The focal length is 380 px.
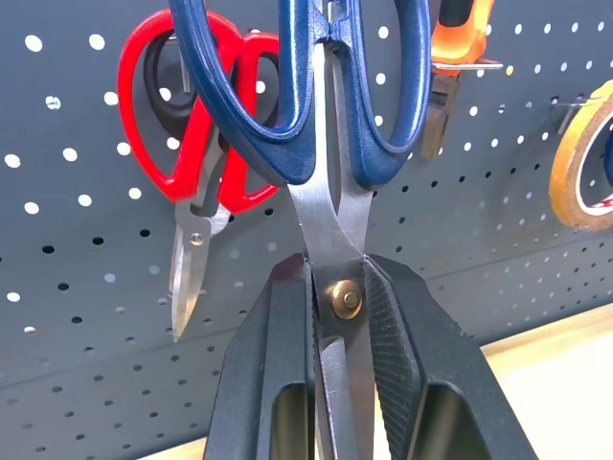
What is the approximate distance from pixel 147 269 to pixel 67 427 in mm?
145

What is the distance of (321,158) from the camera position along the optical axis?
103 mm

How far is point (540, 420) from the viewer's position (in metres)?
0.300

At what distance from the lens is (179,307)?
0.210 meters

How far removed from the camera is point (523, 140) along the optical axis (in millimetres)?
273

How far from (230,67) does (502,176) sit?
0.221 m

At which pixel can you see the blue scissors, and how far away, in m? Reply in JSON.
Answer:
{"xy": [336, 115], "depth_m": 0.106}

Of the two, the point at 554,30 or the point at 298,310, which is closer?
the point at 298,310

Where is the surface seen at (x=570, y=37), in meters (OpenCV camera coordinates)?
(0.174, -0.128, 0.246)

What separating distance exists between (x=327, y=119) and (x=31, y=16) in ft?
0.464

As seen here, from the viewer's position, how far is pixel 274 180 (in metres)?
0.100

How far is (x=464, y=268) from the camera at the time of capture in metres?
0.318

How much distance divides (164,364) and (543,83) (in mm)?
327

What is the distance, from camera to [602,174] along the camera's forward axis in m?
0.315

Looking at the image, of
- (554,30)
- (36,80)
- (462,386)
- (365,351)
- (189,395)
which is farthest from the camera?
(189,395)

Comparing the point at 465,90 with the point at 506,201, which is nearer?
the point at 465,90

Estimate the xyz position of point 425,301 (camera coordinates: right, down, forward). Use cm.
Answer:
(2.5, 1.4, 7.8)

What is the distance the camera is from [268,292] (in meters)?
0.087
